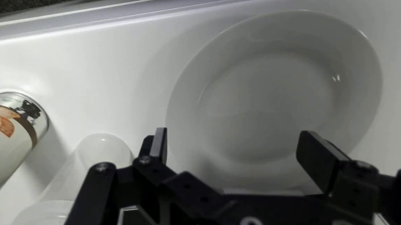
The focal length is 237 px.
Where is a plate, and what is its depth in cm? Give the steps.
Location: (270, 95)
Endpoints: (169, 99), (378, 104)
Size in the image = √((378 − 169)² + (104 − 99)²) = 209 px
Actual size ≈ 24.2 cm
Distance from the camera = focal length × actual size / size in the image = 237 × 24.2 / 209 = 27.4 cm
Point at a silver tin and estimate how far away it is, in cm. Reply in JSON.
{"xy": [3, 139], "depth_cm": 22.9}
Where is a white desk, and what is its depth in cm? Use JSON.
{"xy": [97, 80], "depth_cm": 27.4}
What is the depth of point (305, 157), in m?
0.152
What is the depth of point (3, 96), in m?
0.270
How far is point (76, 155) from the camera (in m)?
0.300
